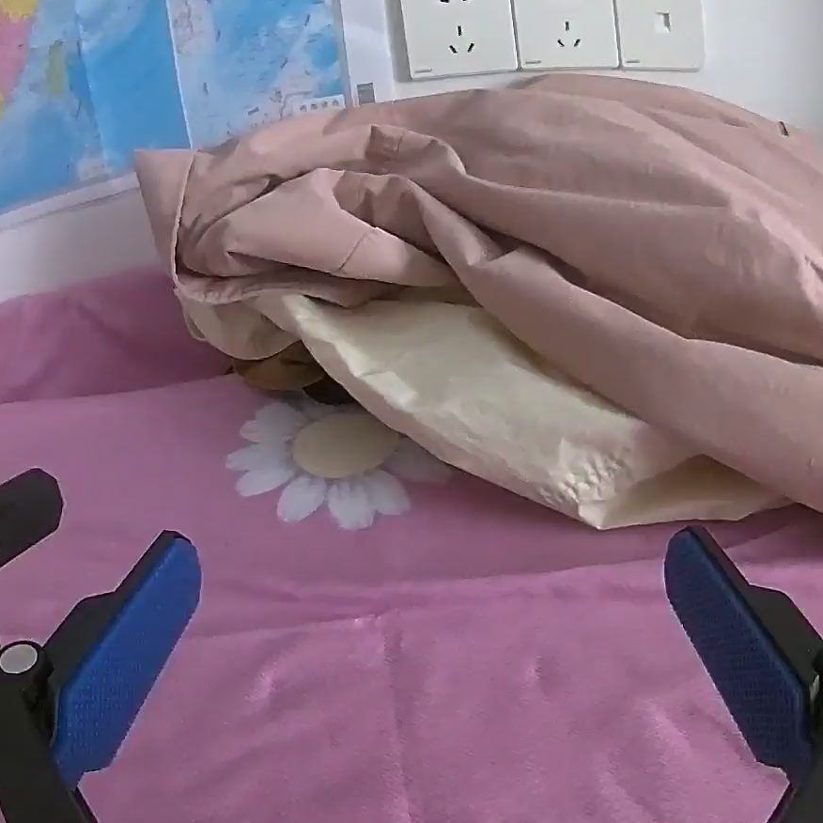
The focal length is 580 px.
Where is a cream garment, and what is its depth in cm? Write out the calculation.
Position in the image: (487, 406)
Opposite edges: (474, 475), (544, 362)
Size in pixels = √((544 - 474)² + (475 - 362)²) = 133 px
Physical size ≈ 6.4 cm
Depth = focal length · physical size / size in pixels = 580 · 6.4 / 133 = 27.9 cm
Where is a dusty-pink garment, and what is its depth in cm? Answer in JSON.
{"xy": [618, 237], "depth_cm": 25.9}
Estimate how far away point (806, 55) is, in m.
0.430
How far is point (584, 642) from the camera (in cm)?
20.8
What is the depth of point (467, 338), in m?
0.296
